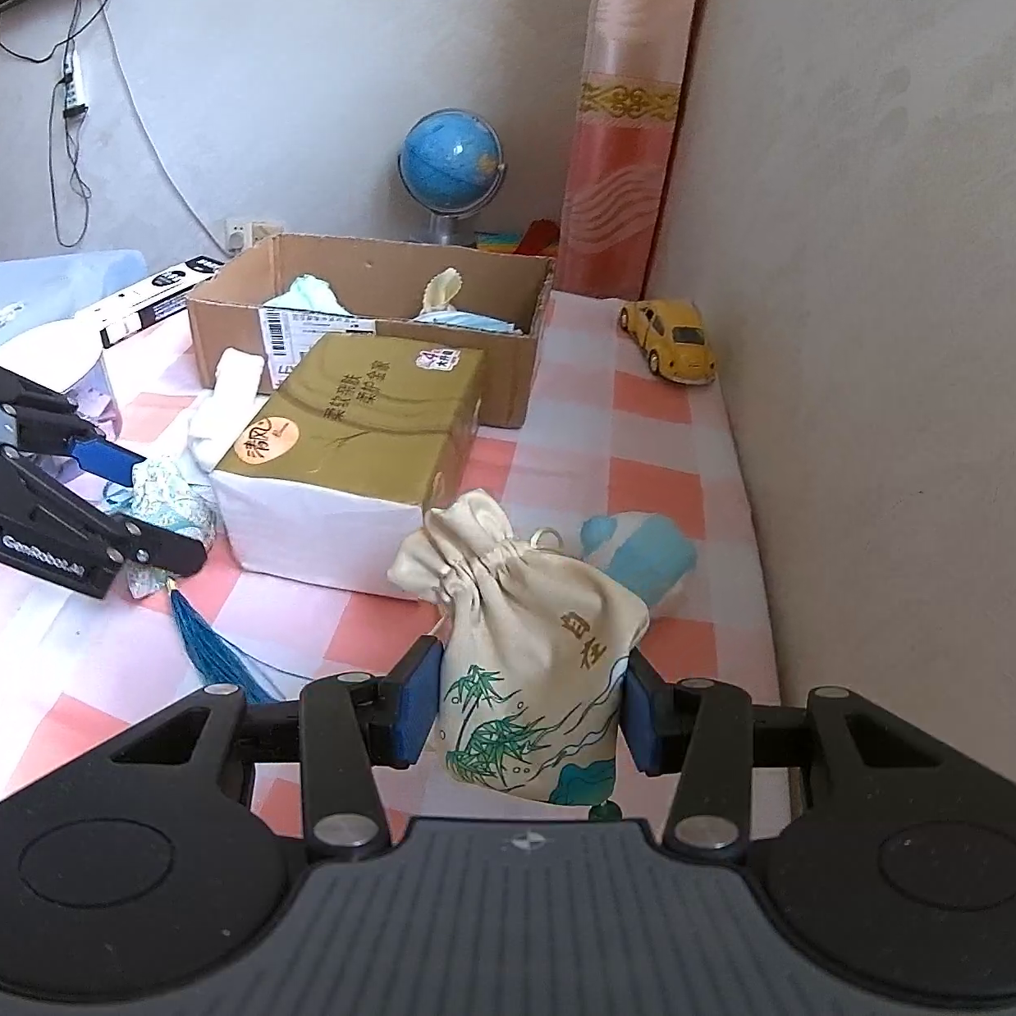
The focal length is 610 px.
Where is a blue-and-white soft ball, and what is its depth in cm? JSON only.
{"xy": [640, 553], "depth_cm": 24.9}
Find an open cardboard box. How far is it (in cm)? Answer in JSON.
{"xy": [501, 377], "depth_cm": 34.1}
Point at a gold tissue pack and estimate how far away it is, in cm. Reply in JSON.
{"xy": [361, 426], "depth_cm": 25.5}
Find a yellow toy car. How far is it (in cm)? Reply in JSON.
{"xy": [673, 340], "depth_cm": 42.8}
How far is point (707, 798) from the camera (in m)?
0.062
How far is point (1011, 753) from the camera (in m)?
0.112
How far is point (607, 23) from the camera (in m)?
0.638
